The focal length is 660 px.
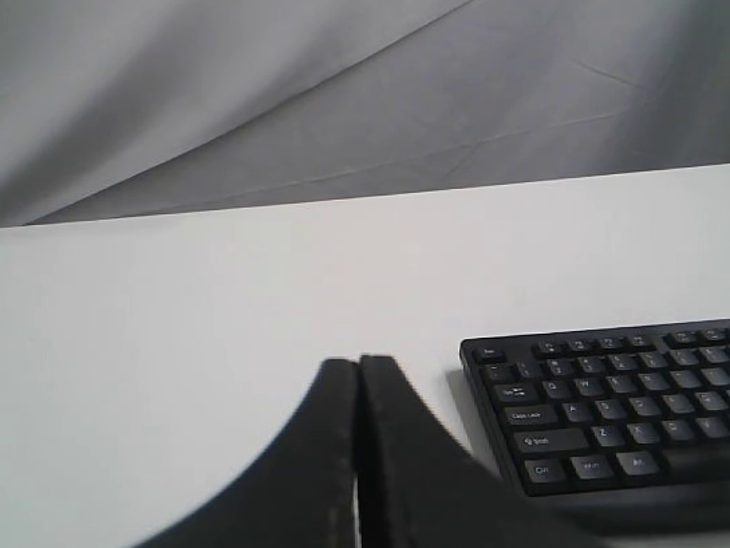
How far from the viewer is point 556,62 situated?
3.150 ft

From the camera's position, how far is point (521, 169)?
104.0 centimetres

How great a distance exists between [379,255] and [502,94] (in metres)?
0.519

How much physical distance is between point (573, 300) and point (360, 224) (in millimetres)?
200

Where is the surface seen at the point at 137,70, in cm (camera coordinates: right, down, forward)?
(-28.8, -25.7, 82.6)

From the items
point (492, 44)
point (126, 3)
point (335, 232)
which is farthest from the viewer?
point (492, 44)

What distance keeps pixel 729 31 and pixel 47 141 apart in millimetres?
945

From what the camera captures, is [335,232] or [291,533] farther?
[335,232]

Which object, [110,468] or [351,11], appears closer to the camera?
[110,468]

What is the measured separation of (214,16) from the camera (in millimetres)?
812

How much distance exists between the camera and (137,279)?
1.743ft

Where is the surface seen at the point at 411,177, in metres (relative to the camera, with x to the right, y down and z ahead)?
(0.072, -0.149, 1.011)

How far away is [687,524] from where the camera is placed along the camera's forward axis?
32.6 cm

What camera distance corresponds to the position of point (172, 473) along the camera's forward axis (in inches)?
14.38

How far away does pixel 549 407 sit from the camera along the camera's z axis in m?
0.364

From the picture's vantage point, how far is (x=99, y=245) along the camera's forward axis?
57.6 centimetres

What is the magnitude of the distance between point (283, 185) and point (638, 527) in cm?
73.6

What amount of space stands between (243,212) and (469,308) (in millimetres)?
247

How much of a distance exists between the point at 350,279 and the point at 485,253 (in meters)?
0.118

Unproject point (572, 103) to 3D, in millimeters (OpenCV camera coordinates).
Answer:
(312, -256, 996)

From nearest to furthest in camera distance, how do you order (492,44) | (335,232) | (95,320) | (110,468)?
(110,468) → (95,320) → (335,232) → (492,44)

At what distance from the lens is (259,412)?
404 mm

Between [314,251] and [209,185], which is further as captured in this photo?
[209,185]
